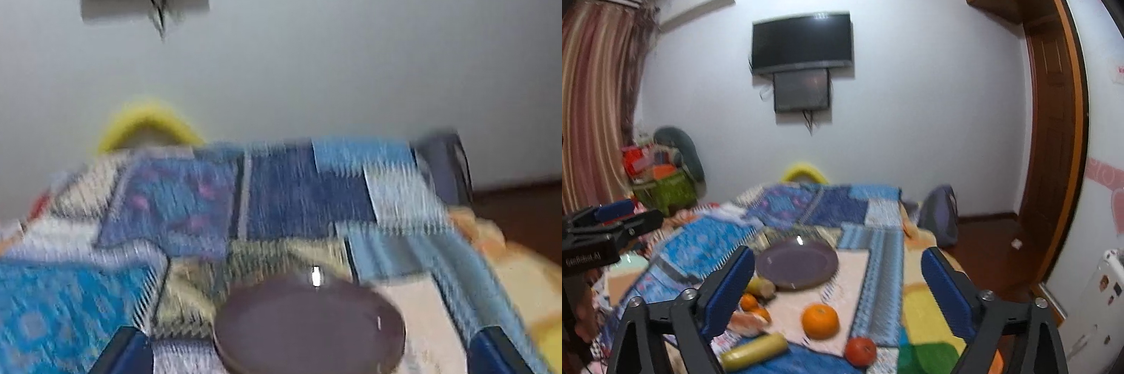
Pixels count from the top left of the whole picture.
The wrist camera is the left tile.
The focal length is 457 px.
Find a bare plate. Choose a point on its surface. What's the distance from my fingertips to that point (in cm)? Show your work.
Where the fingertips would meet: at (312, 328), depth ≈ 13.1 cm
Bare plate: at (312, 340), depth ≈ 44.7 cm
Ahead = object depth - fingertip depth = 44.7 - 13.1 = 31.6 cm
Right of the fingertips ≈ 0.0 cm
Down from the fingertips ≈ 9.7 cm
Total distance = √(ahead² + right² + down²) = √(31.6² + 0.0² + 9.7²) = 33.1 cm
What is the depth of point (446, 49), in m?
1.655
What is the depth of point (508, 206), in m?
2.045
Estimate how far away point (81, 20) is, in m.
1.203
